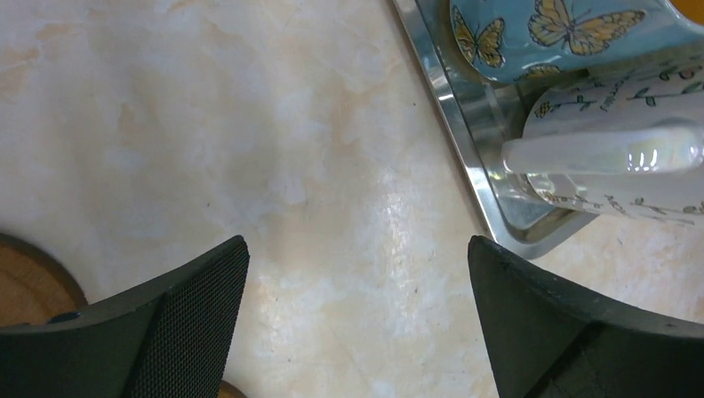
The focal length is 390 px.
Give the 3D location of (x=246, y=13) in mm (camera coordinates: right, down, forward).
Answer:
(-55, -96, 199)

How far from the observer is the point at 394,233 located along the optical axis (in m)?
0.24

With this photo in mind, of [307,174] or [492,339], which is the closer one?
[492,339]

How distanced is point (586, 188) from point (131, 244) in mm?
235

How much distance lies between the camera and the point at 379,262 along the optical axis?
9.24 inches

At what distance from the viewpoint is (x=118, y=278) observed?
0.627ft

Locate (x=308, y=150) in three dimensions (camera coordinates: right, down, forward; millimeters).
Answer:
(-24, -27, 215)

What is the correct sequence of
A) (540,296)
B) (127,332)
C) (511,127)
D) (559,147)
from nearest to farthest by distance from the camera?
(127,332), (540,296), (559,147), (511,127)

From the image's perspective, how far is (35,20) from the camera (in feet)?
0.56

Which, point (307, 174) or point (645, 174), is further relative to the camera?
point (307, 174)

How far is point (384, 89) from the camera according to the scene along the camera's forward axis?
8.91 inches

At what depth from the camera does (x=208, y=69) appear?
0.20 meters

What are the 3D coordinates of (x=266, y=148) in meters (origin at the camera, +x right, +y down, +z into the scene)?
(-0.046, -0.027, 0.208)

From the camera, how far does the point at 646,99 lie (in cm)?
17.8

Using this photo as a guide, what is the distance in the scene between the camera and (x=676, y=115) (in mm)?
162

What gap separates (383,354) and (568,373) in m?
0.18

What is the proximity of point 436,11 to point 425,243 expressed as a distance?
143 millimetres

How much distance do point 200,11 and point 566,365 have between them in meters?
0.21

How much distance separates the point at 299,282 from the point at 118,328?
154mm

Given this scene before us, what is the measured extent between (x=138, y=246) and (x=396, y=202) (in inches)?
5.62

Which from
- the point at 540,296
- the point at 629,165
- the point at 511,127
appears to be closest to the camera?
the point at 540,296

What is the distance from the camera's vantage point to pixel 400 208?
236 mm

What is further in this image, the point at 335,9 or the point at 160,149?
the point at 335,9
